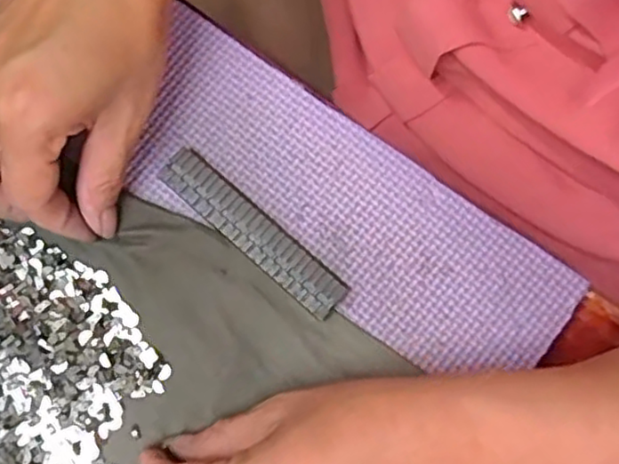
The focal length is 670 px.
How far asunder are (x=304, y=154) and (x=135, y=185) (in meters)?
0.080

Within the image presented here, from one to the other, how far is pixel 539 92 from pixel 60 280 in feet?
0.720

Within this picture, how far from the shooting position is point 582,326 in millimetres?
314

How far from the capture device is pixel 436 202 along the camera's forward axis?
0.311 metres

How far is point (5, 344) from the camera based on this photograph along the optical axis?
278 millimetres

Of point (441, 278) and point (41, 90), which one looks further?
point (441, 278)

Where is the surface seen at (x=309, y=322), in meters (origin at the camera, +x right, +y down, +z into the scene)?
(-0.001, 0.040, 0.299)

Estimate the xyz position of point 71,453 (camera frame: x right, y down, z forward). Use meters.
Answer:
(-0.104, 0.097, 0.286)

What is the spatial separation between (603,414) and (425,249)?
101 millimetres

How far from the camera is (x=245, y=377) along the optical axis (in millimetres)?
295

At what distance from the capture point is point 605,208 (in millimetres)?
342

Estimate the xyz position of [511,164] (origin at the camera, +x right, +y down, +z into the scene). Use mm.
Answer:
(100, -34, 346)

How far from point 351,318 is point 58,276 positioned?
13.2 cm

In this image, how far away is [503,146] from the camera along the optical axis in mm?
343

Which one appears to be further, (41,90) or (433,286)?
(433,286)

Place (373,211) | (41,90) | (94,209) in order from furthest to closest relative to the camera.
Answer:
(373,211) > (94,209) > (41,90)

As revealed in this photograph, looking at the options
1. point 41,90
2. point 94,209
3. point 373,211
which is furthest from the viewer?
point 373,211

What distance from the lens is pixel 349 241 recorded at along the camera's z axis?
308 mm

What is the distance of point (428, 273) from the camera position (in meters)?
0.307

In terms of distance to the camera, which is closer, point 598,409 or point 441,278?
point 598,409

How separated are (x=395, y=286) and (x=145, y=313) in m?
0.112

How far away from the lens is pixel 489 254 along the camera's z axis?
309mm

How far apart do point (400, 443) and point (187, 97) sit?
18.1 centimetres
